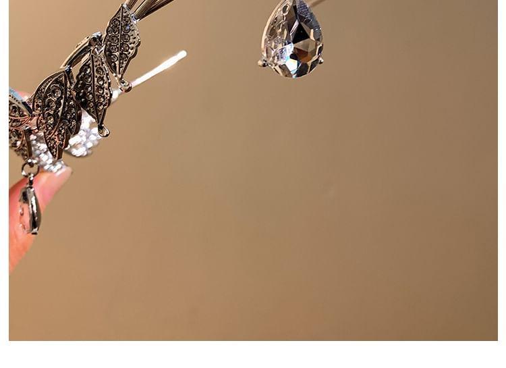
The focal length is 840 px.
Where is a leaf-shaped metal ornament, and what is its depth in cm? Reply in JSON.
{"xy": [57, 111], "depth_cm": 17.5}
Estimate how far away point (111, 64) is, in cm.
16.5
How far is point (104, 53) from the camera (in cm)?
16.6
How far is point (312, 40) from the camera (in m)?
0.168
